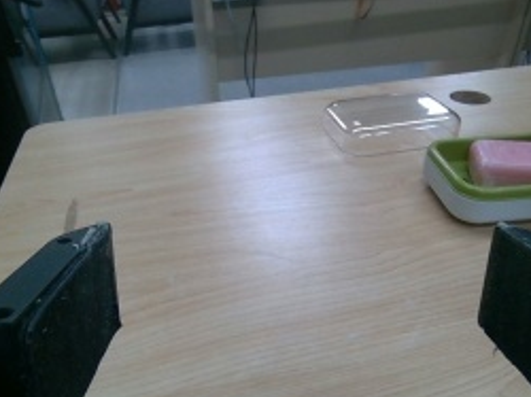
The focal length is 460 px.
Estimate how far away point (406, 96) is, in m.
0.53
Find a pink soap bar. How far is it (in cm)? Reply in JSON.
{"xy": [506, 162], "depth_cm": 36.2}
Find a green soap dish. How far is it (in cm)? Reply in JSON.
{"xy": [478, 204], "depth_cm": 34.3}
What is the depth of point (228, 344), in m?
0.28
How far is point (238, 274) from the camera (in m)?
0.33
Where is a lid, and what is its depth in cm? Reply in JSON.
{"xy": [383, 124], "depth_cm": 47.4}
